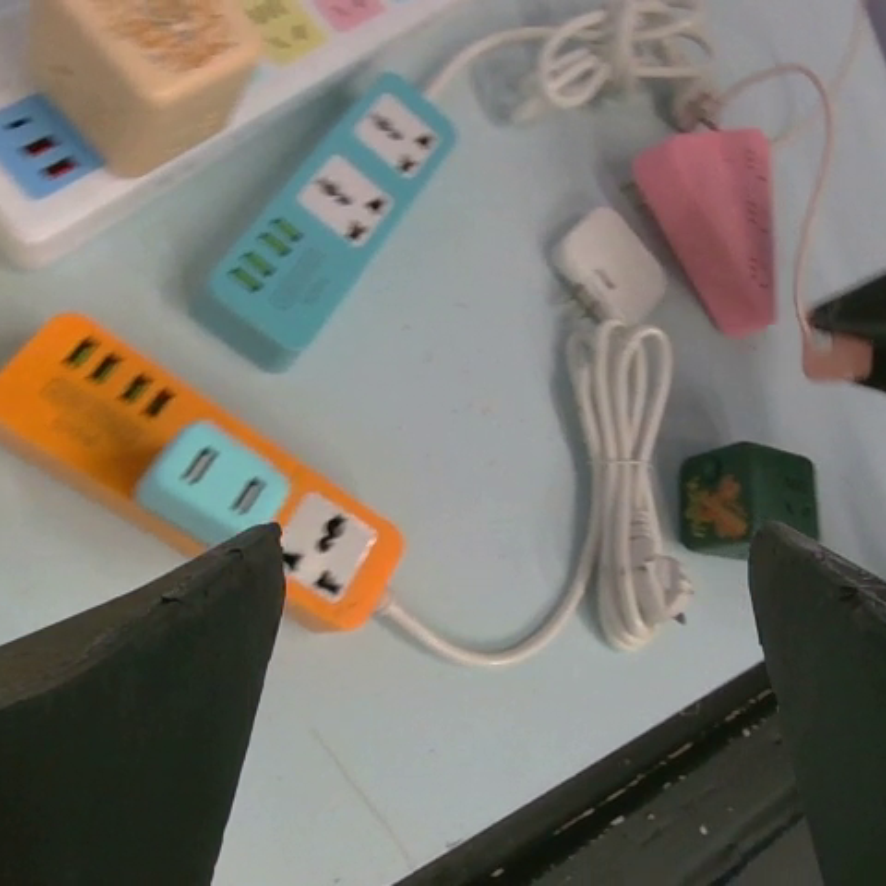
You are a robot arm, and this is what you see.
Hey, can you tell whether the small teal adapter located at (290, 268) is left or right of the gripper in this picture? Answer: left
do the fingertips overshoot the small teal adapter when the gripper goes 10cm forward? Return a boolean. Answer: false
